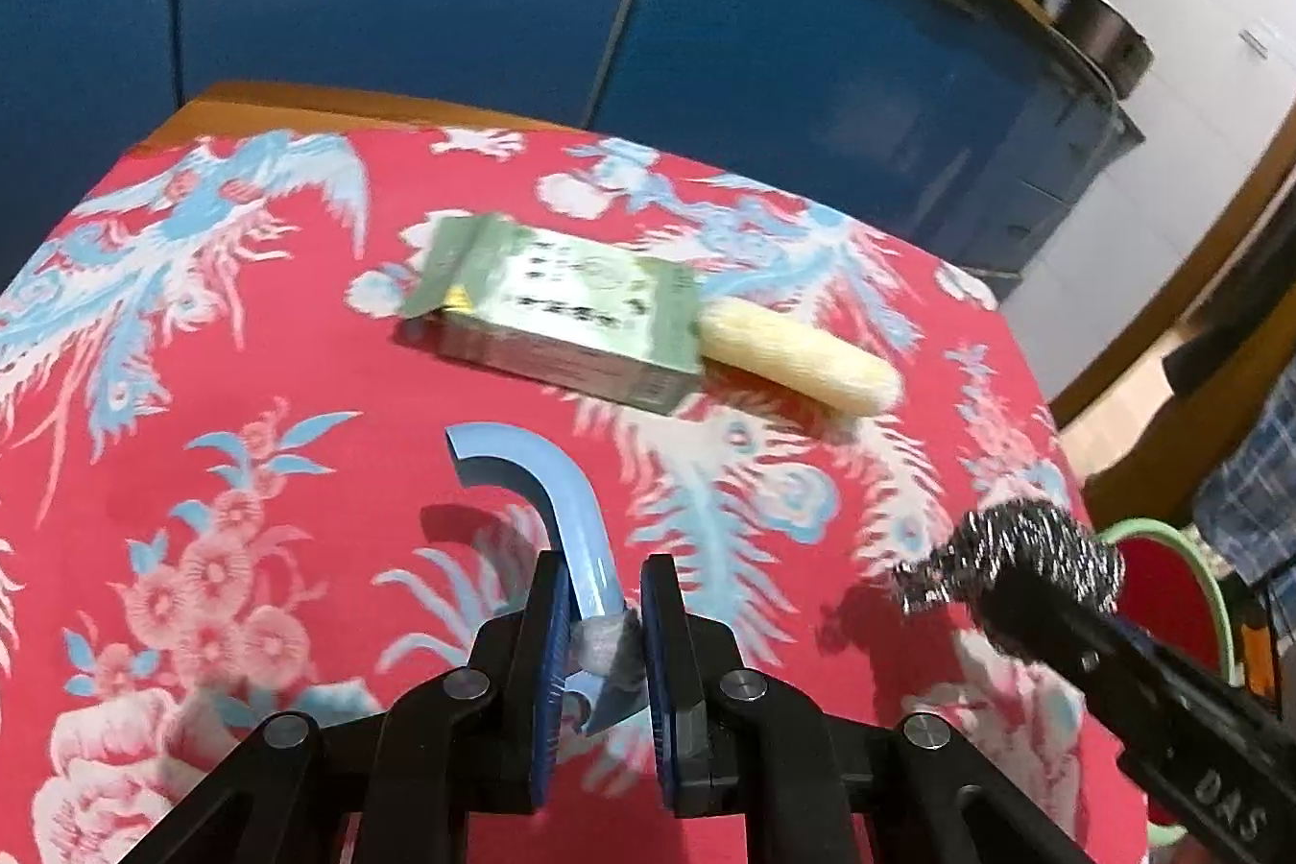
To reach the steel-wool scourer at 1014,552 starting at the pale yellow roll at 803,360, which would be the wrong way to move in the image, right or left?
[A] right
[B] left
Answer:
B
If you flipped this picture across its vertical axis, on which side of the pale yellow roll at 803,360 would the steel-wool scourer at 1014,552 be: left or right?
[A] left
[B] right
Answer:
A
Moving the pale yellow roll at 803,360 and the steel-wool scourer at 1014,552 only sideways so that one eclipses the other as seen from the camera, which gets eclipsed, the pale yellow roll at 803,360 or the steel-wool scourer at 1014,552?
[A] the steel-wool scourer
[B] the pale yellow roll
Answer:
B
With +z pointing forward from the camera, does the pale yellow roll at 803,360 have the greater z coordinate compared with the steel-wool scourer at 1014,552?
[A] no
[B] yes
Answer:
B
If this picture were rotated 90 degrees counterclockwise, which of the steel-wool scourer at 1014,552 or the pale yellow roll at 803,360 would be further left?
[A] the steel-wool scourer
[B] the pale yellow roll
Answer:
B
